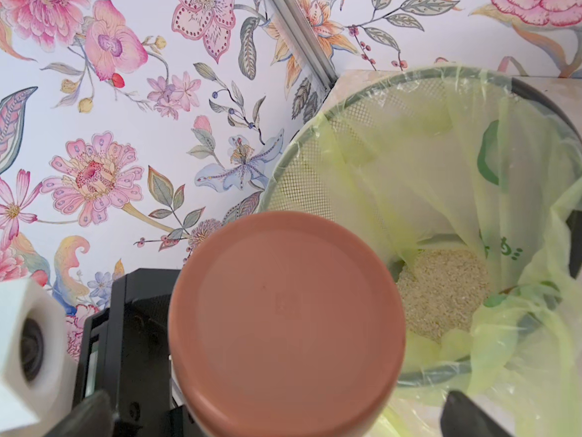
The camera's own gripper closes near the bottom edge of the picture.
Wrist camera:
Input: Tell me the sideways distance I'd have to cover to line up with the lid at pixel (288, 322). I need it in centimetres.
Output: 0.3 cm right.
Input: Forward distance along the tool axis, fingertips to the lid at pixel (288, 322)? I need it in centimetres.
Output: 1.9 cm.
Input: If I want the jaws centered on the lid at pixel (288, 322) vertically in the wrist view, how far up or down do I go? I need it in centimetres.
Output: 1.5 cm up in the wrist view.
